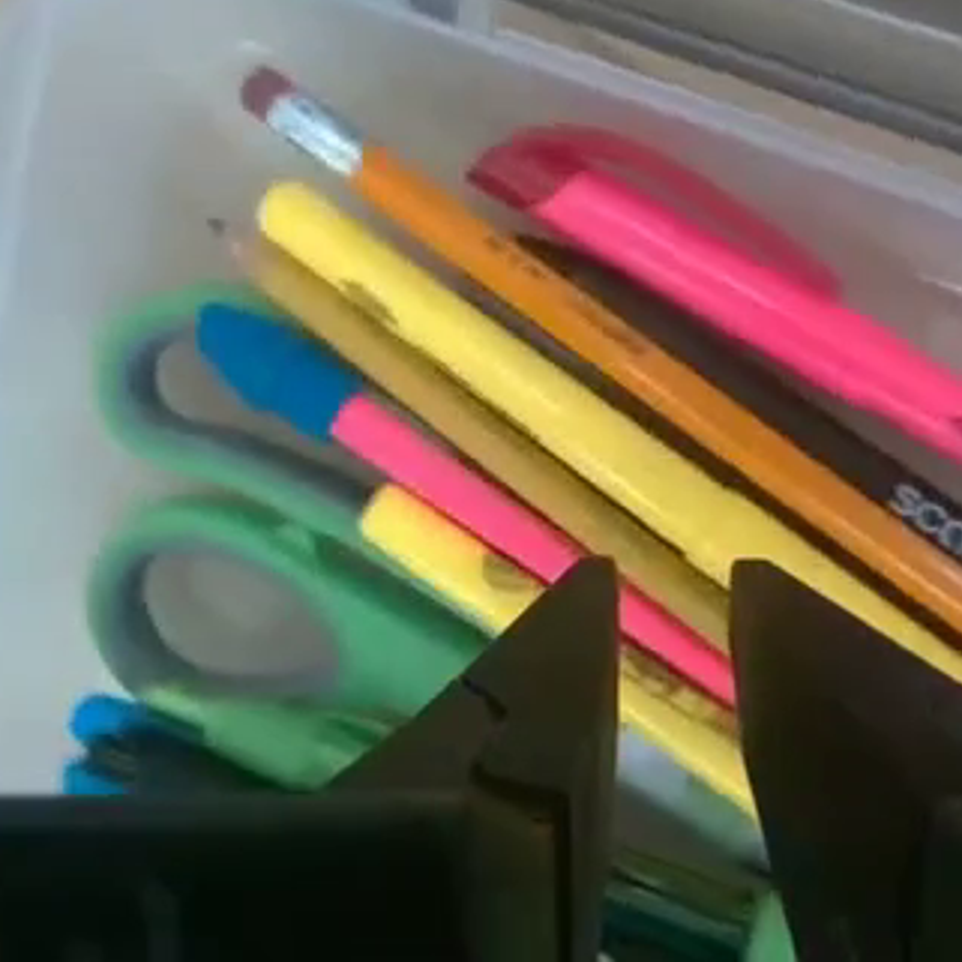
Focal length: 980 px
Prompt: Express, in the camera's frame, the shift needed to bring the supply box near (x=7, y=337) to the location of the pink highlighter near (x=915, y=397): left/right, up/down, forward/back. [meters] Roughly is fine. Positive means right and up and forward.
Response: [0.15, -0.01, -0.04]

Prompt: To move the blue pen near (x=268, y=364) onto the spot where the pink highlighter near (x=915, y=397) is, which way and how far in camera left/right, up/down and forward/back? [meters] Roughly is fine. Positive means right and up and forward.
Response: [0.09, -0.01, -0.02]

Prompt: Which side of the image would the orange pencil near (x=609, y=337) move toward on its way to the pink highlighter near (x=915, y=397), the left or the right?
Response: right

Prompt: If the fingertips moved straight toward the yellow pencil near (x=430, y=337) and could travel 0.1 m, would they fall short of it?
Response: no

